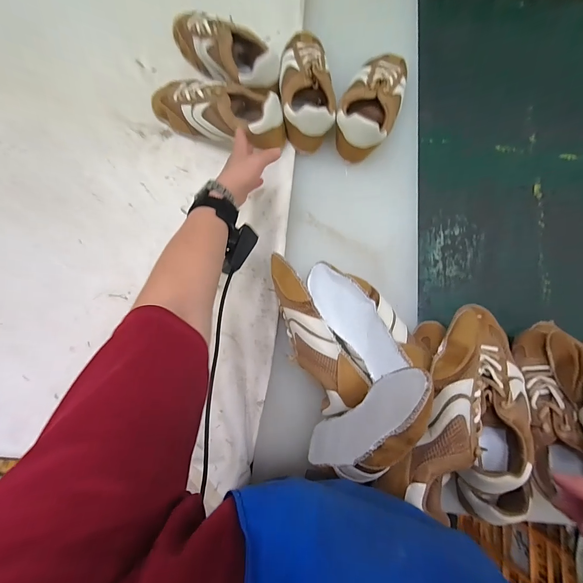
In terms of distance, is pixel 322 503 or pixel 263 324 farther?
pixel 263 324

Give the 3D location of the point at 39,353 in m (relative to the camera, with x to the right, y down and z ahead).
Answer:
(-0.380, 0.094, 0.471)

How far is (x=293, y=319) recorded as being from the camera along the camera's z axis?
417mm

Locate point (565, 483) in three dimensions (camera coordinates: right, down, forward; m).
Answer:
(0.182, 0.127, 0.207)

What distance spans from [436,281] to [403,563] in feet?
1.54

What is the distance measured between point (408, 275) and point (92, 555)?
1.630 feet

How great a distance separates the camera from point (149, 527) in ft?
0.49

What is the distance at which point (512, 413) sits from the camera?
37.5cm

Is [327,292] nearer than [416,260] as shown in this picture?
Yes

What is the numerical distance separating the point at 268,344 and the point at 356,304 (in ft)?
0.48

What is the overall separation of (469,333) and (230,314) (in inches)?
12.90

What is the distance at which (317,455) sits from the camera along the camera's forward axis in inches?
16.78

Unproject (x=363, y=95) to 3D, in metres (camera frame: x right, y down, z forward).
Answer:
(0.122, -0.330, 0.526)

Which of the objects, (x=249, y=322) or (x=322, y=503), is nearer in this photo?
(x=322, y=503)

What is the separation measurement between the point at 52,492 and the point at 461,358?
358 millimetres

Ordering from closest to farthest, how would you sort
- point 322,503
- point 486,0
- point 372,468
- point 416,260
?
point 322,503 → point 372,468 → point 416,260 → point 486,0

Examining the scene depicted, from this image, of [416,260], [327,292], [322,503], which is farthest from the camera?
[416,260]

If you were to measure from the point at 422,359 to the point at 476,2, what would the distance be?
2.939 ft

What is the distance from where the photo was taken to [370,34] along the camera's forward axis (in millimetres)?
645

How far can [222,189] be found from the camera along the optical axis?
38.6 cm

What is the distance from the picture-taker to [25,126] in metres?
0.58

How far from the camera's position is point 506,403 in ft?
1.23

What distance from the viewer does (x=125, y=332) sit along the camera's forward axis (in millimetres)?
232
